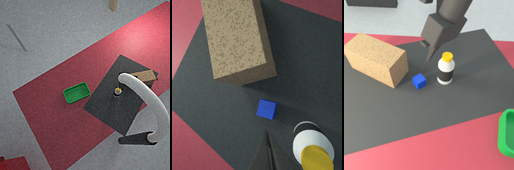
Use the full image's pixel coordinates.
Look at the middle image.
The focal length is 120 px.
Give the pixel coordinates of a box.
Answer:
[235, 27]

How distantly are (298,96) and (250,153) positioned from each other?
0.521 feet

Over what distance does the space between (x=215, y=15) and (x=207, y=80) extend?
159 mm

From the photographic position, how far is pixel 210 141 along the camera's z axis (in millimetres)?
285

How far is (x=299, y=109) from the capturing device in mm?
232

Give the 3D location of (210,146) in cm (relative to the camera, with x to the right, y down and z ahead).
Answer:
(-11.5, 15.1, 28.4)

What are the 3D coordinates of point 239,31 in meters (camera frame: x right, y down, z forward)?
(-0.025, -0.077, 0.180)

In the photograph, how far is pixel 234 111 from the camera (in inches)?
10.76

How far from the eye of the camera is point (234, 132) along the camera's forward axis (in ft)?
0.880

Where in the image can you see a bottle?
(313,150)

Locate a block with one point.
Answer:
[267,109]

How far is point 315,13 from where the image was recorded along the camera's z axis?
0.243 meters

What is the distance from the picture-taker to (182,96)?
1.071 feet

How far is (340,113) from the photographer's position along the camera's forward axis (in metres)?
0.210

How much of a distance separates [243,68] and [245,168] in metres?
0.221

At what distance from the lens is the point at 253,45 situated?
0.170m
